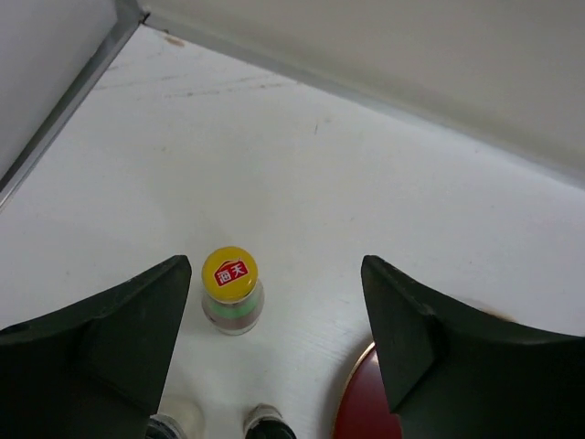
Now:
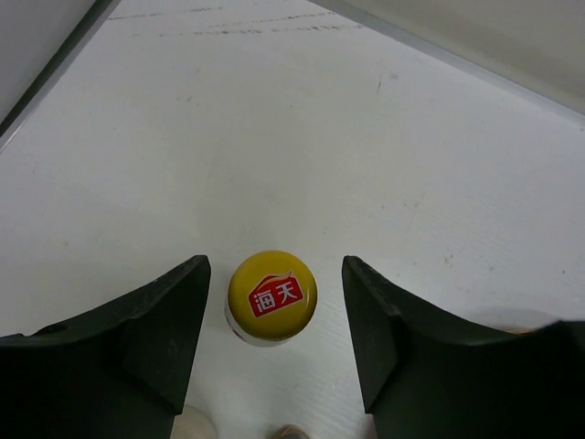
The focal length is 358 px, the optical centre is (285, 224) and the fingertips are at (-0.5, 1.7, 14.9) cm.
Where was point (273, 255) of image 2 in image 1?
[229, 249]
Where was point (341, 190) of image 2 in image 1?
[291, 211]
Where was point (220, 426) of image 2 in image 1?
[205, 410]
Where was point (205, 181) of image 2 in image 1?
[179, 213]
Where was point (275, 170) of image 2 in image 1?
[237, 200]
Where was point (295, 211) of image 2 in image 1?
[256, 231]
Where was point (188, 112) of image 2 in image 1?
[162, 158]
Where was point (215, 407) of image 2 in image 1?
[199, 393]
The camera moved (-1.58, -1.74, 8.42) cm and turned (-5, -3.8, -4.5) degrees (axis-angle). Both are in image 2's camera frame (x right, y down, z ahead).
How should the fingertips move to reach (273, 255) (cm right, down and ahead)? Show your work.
In image 1: (229, 249)
Lens distortion: small
Without the rotation = (229, 249) rotated by (5, 3.8, 4.5) degrees = (253, 214)
Disparity in y = 214 - 255 = -41 px
Pixels from centre = 214 - 224 = -10 px
Depth = (focal length * move down - pixels from centre * move ahead) / disparity = (358 * (-1.74) - (-10) * 8.42) / (-41) = (-622.92 - (-84.2)) / (-41) = -538.72 / (-41) = 13.1 cm
Right of the camera = (x - centre x) * depth / focal length = (273 - 285) * 13.1 / 358 = -0.4 cm
Down from the camera = (y - centre y) * depth / focal length = (255 - 224) * 13.1 / 358 = 1.1 cm
Offset = (right, down, depth) - fingertips = (-0.4, 1.1, 13.1) - (-0.5, 1.7, 14.9) = (0.1, -0.6, -1.8) cm
Would closing now pinch that exact spot? maybe
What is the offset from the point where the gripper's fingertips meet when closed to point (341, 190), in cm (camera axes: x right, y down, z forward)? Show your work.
In image 1: (291, 211)
Lens distortion: small
Without the rotation = (291, 211) rotated by (5, 3.8, 4.5) degrees = (317, 181)
Disparity in x = 317 - 341 = -24 px
Pixels from centre = 317 - 285 = 32 px
Depth = (focal length * move right - pixels from centre * move ahead) / disparity = (358 * (-1.58) - 32 * 8.42) / (-24) = (-565.64 - 269.44) / (-24) = -835.08 / (-24) = 34.8 cm
Right of the camera = (x - centre x) * depth / focal length = (341 - 285) * 34.8 / 358 = 5.4 cm
Down from the camera = (y - centre y) * depth / focal length = (190 - 224) * 34.8 / 358 = -3.3 cm
Offset = (right, down, depth) - fingertips = (5.4, -3.3, 34.8) - (-0.5, 1.7, 14.9) = (5.9, -5.0, 19.9) cm
Would closing now pinch that exact spot? no
